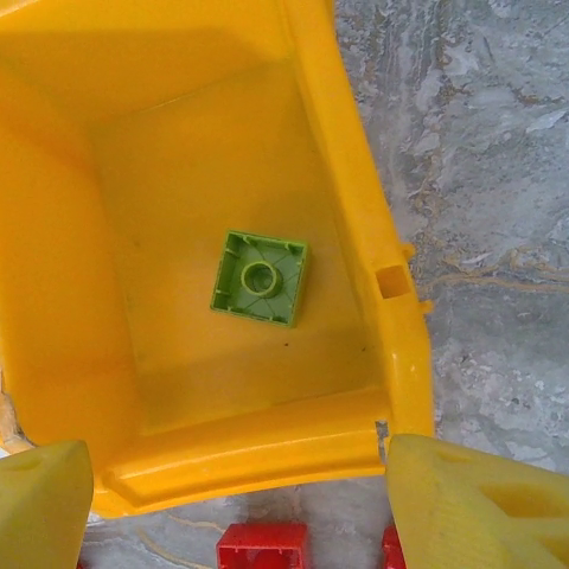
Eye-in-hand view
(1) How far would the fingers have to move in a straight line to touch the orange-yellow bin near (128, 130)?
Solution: About 17.1 cm from the orange-yellow bin.
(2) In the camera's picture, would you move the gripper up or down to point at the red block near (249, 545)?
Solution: The answer is down.
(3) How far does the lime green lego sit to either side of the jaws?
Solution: About 1.0 cm to the right, I think.
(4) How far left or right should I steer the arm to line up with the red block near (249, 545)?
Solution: Close to 0.5 cm to the right.
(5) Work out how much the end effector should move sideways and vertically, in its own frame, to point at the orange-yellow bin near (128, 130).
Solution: It's 5.0 cm to the left and 4.5 cm up.
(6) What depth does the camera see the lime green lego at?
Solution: Roughly 18.3 cm.
